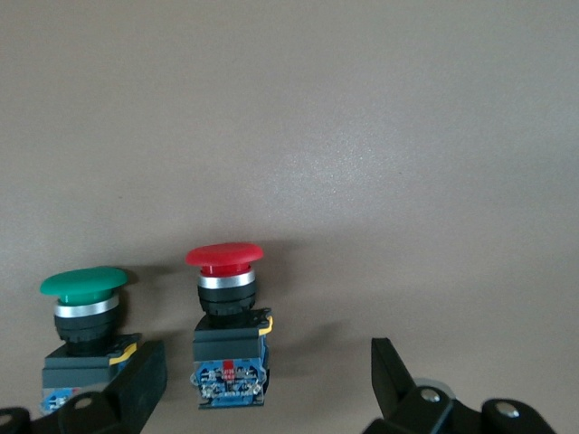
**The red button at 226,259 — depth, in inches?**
6.8

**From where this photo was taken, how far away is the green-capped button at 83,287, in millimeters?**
172

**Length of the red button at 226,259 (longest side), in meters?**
0.038

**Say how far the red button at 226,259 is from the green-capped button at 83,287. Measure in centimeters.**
7.2

